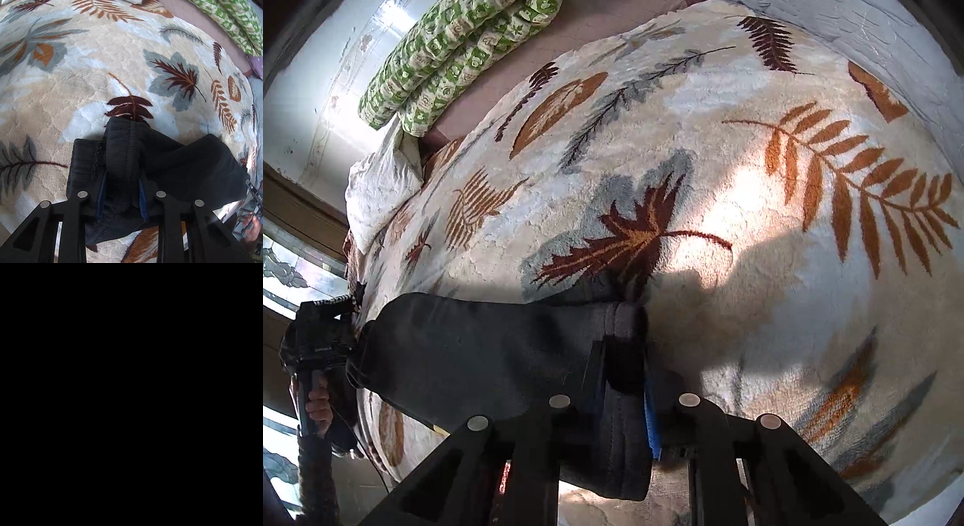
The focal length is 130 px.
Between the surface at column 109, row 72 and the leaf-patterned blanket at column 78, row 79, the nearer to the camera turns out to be the leaf-patterned blanket at column 78, row 79.
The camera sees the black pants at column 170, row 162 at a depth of 173 millimeters.
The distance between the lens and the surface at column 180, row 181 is 178 millimeters.
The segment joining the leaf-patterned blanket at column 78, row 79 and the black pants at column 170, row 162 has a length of 169 millimeters.
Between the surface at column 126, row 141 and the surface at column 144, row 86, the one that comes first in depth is the surface at column 126, row 141.
